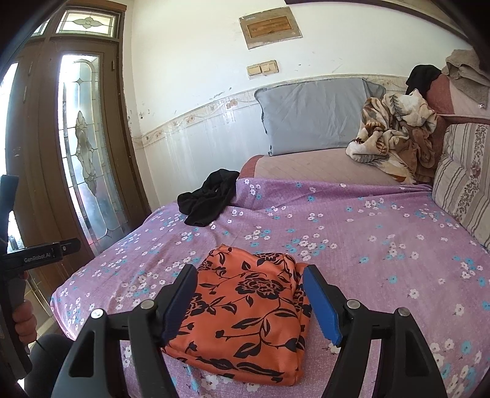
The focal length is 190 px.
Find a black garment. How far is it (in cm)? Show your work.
Pixel: (208, 199)
Endpoints: (186, 215), (236, 180)
Size in pixels = sqrt((236 - 186)^2 + (215 - 180)^2) = 61 px
Real size ≈ 27.8 cm
Depth = focal length * real size / size in pixels = 190 * 27.8 / 61 = 86.6 cm
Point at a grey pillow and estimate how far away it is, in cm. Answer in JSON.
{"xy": [312, 113], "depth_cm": 73.6}
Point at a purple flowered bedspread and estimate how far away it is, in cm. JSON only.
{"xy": [352, 245], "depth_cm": 40.3}
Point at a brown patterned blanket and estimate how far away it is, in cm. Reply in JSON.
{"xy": [395, 134], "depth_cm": 53.4}
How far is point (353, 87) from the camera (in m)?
0.640
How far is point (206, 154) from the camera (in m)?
1.119
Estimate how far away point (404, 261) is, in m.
0.287
